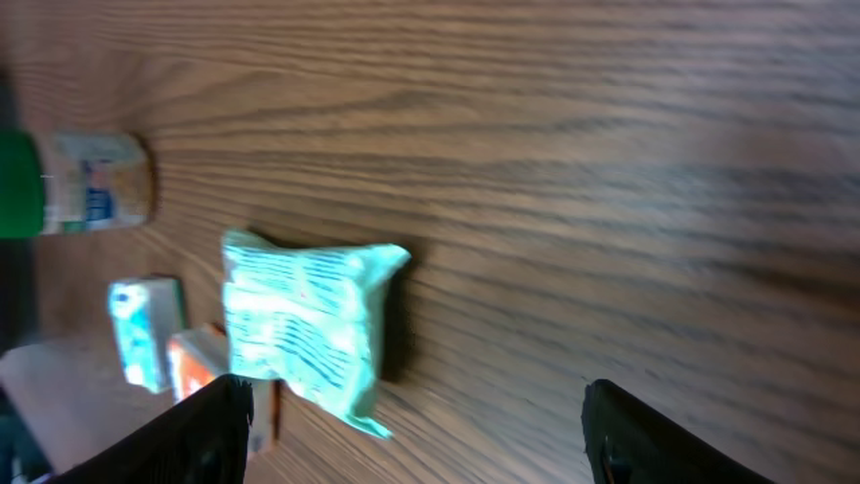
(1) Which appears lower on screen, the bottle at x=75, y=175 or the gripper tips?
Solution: In the frame, the gripper tips appear lower than the bottle at x=75, y=175.
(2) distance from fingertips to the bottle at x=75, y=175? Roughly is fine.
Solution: Looks like 11 in.
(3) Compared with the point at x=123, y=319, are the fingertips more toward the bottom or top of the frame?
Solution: The fingertips are nearer the bottom of the frame than the point at x=123, y=319.
